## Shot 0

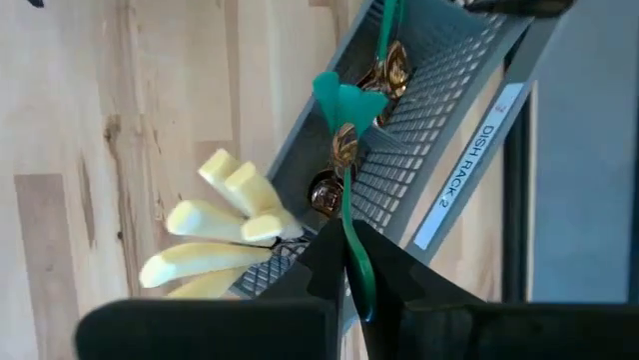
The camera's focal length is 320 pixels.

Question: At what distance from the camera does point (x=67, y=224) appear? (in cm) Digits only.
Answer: 33.8

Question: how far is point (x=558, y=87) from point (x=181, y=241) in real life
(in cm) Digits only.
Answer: 49.3

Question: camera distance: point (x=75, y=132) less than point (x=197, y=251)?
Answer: No.

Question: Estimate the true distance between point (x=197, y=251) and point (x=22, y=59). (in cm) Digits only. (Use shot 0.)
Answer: 31.6

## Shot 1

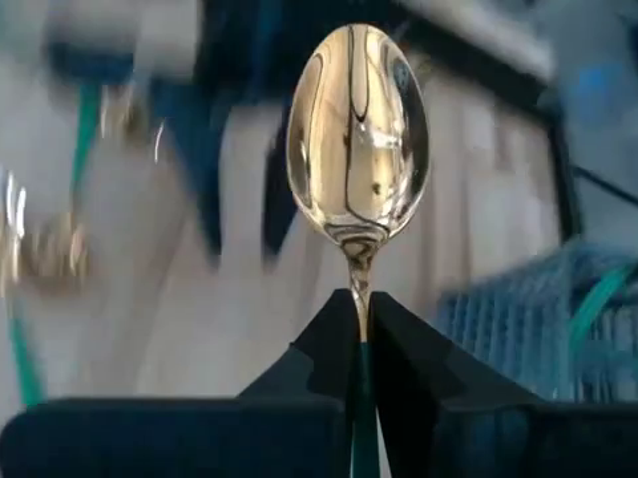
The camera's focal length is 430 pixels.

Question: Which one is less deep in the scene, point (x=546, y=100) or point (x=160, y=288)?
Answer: point (x=160, y=288)

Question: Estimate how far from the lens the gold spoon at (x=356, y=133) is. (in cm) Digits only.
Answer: 10.3

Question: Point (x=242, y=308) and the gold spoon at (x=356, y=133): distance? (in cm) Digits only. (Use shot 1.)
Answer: 22.6

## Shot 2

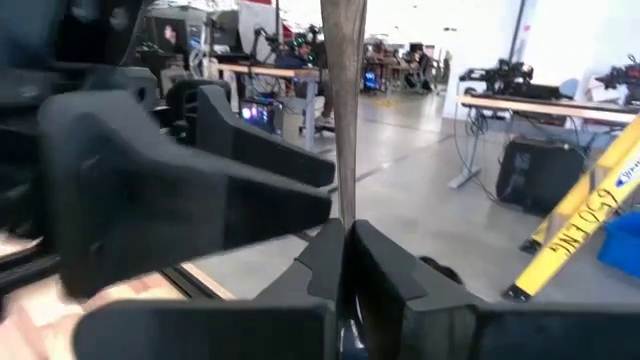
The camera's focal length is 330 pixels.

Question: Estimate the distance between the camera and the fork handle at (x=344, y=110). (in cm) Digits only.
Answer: 9.3

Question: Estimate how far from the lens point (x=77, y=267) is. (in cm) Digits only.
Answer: 9.6

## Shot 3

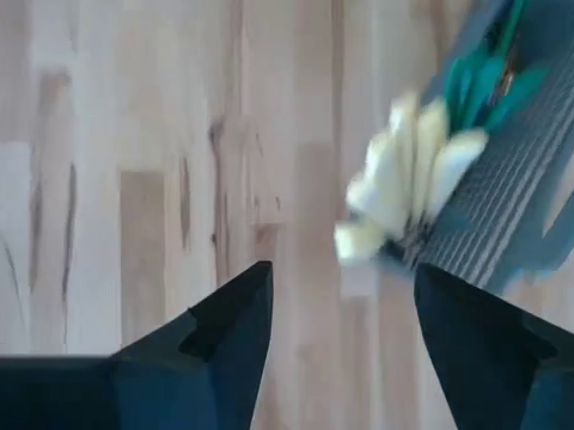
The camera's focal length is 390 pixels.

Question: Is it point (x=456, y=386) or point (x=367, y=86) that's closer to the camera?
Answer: point (x=456, y=386)

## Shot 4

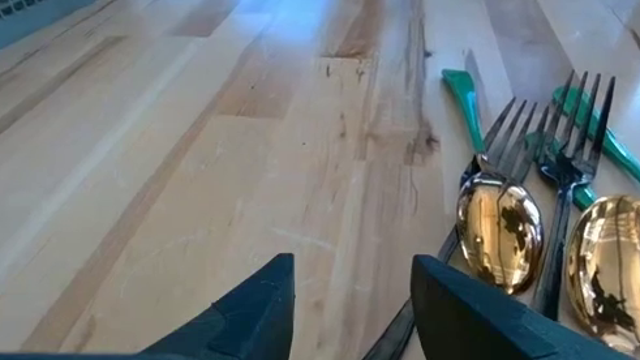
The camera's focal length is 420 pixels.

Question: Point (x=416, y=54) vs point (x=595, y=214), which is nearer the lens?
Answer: point (x=595, y=214)

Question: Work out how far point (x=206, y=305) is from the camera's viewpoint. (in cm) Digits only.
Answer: 15.3

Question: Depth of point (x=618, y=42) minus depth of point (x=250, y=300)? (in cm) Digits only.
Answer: 23.6

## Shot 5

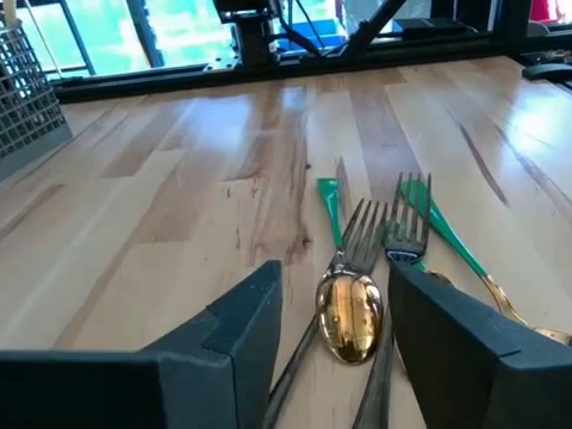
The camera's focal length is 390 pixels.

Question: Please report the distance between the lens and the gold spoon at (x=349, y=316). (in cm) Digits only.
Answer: 18.9

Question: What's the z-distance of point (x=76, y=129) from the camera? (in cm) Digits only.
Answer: 52.0

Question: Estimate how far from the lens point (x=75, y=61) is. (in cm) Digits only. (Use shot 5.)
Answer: 284.2

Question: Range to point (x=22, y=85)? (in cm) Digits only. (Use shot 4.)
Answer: 28.7

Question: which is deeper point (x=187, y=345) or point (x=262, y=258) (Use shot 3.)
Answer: point (x=262, y=258)

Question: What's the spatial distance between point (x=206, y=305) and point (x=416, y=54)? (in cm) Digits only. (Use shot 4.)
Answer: 23.3

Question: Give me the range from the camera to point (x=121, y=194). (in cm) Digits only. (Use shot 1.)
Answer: 29.7

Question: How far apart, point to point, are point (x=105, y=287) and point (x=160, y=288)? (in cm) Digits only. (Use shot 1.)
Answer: 3.3

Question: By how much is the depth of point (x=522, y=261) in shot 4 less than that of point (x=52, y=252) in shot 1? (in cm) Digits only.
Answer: 10.8

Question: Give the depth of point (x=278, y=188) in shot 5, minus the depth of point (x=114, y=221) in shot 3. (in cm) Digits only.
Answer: -8.4

